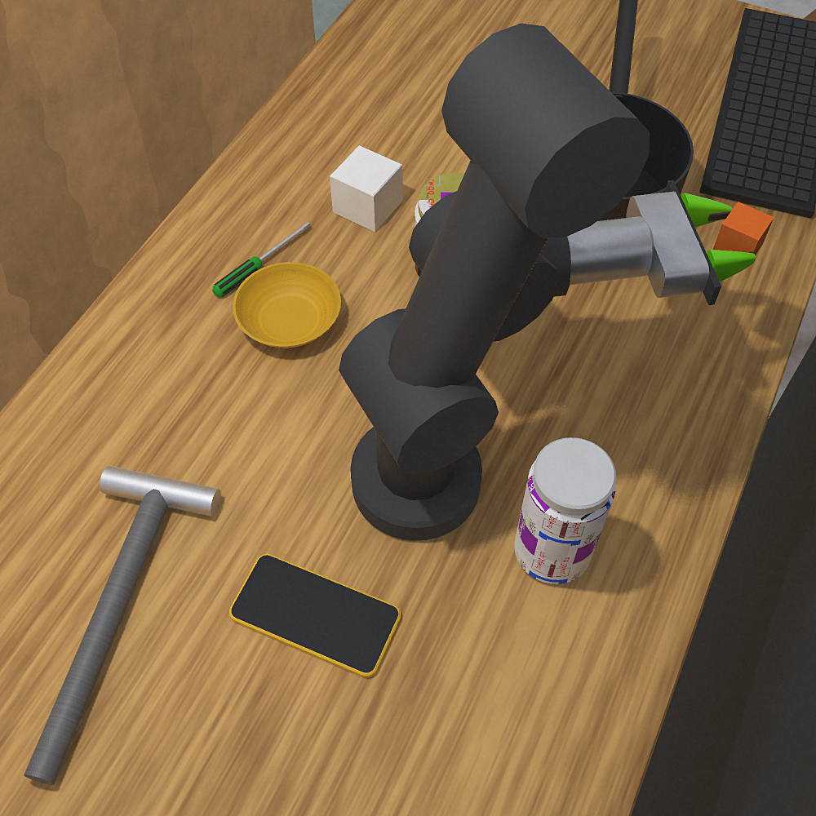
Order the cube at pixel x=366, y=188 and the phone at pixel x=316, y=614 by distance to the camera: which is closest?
the phone
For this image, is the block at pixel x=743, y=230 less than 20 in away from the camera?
no
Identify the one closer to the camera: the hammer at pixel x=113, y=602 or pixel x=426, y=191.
the hammer at pixel x=113, y=602
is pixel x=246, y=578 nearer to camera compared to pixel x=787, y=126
yes
